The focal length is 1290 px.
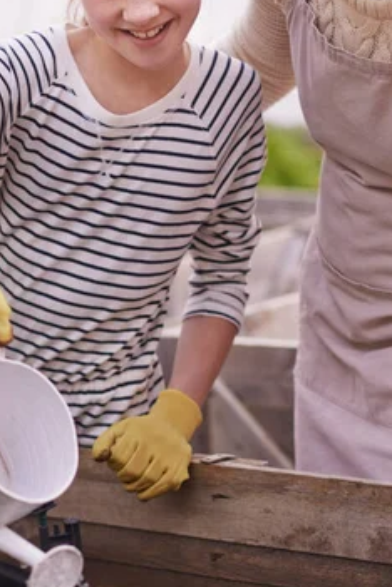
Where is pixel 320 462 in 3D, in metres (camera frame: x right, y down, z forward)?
(0.18, 0.25, 1.88)

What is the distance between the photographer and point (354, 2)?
1584 millimetres

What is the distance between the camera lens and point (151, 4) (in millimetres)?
1449

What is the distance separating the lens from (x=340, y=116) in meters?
1.66

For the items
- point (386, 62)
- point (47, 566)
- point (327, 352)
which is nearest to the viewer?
point (47, 566)

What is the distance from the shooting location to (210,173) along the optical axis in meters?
1.63

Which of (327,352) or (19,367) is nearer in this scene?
(19,367)

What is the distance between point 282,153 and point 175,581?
11.6 feet

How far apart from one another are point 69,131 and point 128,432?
0.38 meters

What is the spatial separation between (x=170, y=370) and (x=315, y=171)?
285 cm

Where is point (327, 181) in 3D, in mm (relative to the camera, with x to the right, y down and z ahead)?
(184, -157, 1799)

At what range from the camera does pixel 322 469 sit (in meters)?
1.88

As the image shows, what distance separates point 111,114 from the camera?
1598mm

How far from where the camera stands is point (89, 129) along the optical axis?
5.25ft

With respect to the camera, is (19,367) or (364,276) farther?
(364,276)

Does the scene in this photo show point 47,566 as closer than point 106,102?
Yes

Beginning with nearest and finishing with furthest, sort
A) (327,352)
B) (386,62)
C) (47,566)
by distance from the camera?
(47,566) → (386,62) → (327,352)

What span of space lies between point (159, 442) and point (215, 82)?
1.52 ft

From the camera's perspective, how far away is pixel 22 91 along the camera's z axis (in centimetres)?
158

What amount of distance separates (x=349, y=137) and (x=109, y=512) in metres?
0.60

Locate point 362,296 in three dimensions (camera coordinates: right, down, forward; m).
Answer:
(0.23, 0.00, 1.78)

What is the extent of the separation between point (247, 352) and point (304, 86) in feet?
3.05

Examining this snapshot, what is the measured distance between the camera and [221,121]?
1.63 meters
